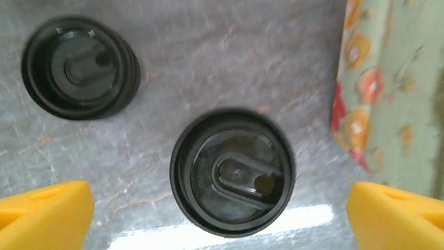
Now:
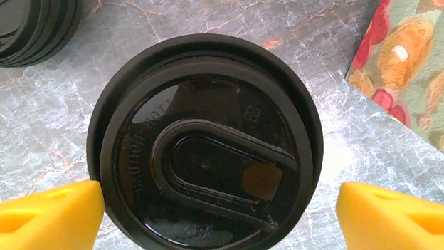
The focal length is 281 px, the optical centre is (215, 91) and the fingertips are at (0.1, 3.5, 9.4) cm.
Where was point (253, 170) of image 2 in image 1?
[260, 178]
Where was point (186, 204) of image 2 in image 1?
[226, 195]
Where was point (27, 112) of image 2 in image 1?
[87, 153]
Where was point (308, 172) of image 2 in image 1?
[288, 178]
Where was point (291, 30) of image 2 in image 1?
[275, 99]
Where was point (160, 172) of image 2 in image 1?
[214, 178]
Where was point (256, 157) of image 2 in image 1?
[261, 171]
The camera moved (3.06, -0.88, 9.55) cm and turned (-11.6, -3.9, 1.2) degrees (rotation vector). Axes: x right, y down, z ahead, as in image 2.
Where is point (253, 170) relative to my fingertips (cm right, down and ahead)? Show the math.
Same point in image 1: (260, 178)
Lens distortion: small
Corrected for the turn = (260, 178) rotated by (11.6, 3.9, -1.2) degrees = (279, 118)
Shift in y = 118 - 170 = -52 px
Pixels from centre = 118 - 91 = 27 px
Depth = (focal length × move down - pixels from centre × move ahead) / shift = (281 × (-0.88) - 27 × 9.55) / (-52) = (-247.28 - 257.85) / (-52) = -505.13 / (-52) = 9.7 cm
Right of the camera = (x - centre x) × depth / focal length = (253 - 215) × 9.7 / 281 = 1.3 cm
Down from the camera = (y - centre y) × depth / focal length = (170 - 91) × 9.7 / 281 = 2.7 cm
Offset = (right, down, depth) - fingertips = (1.3, 2.7, 9.7) - (0.1, 3.5, 9.4) = (1.2, -0.8, 0.3) cm
If I closed now, would that point be between the fingertips? maybe
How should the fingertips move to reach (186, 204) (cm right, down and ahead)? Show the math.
Same point in image 1: (226, 195)
Lens distortion: small
Corrected for the turn = (226, 195) rotated by (11.6, 3.9, -1.2) degrees = (246, 134)
Shift in y = 134 - 204 = -70 px
Pixels from centre = 134 - 91 = 43 px
Depth = (focal length × move down - pixels from centre × move ahead) / shift = (281 × (-0.88) - 43 × 9.55) / (-70) = (-247.28 - 410.65) / (-70) = -657.93 / (-70) = 9.4 cm
Right of the camera = (x - centre x) × depth / focal length = (186 - 215) × 9.4 / 281 = -1.0 cm
Down from the camera = (y - centre y) × depth / focal length = (204 - 91) × 9.4 / 281 = 3.8 cm
Offset = (right, down, depth) - fingertips = (-1.0, 3.8, 9.4) - (0.1, 3.5, 9.4) = (-1.1, 0.3, 0.0) cm
If I closed now, would that point be between the fingertips? yes
